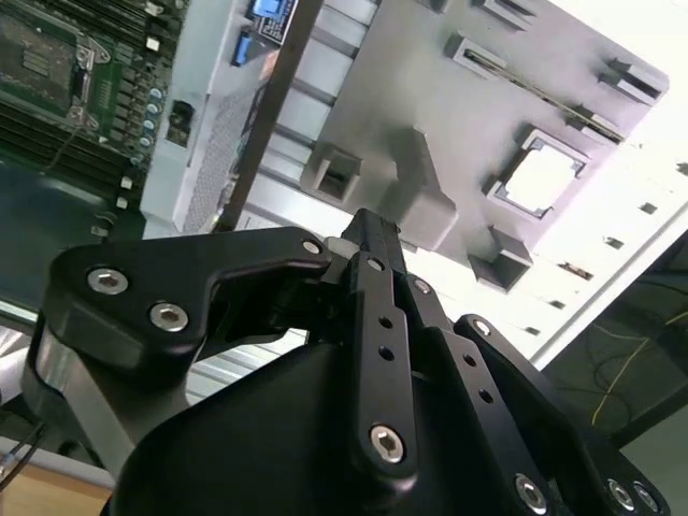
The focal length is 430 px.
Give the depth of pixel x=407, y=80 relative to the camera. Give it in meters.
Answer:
about 0.322 m
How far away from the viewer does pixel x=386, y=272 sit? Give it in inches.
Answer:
about 4.6 in
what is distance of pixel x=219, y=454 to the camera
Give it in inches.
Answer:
about 2.3 in
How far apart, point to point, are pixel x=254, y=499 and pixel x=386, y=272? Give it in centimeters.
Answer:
about 7.3 cm
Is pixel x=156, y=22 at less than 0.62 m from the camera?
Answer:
yep
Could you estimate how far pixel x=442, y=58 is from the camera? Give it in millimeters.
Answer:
about 313 mm
